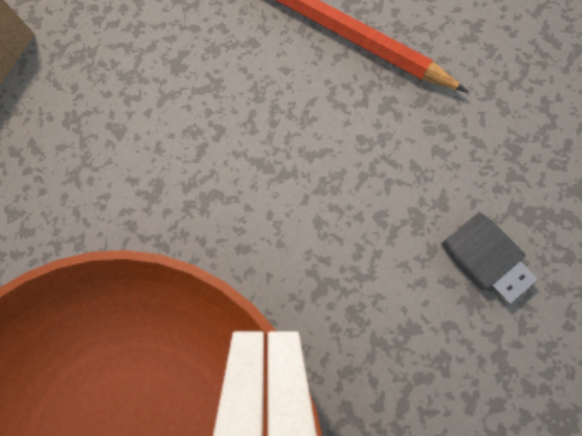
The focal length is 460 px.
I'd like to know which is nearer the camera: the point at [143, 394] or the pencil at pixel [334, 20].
Should be the point at [143, 394].
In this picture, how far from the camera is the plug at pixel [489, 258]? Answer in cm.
Roughly 16.9cm.
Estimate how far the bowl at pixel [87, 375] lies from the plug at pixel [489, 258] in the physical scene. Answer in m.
Somewhere around 0.155m.
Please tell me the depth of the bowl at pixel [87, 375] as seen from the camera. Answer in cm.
Approximately 16.9cm.
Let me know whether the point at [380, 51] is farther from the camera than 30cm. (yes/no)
No.
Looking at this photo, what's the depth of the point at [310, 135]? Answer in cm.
Around 19.4cm.
